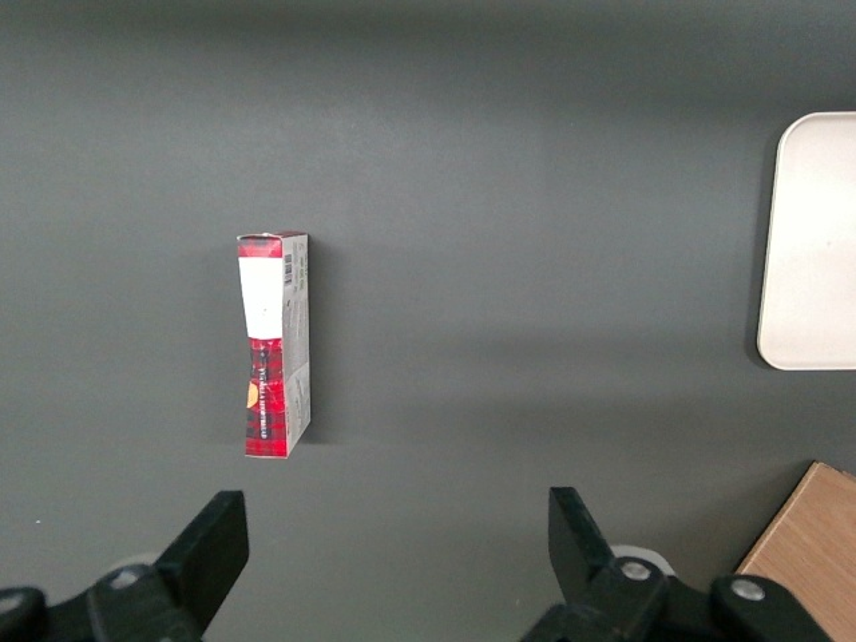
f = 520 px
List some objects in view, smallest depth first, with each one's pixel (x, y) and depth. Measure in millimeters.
red and white box: [273, 268], 436 mm
brown wooden block: [808, 547], 546 mm
white plastic tray: [808, 321], 551 mm

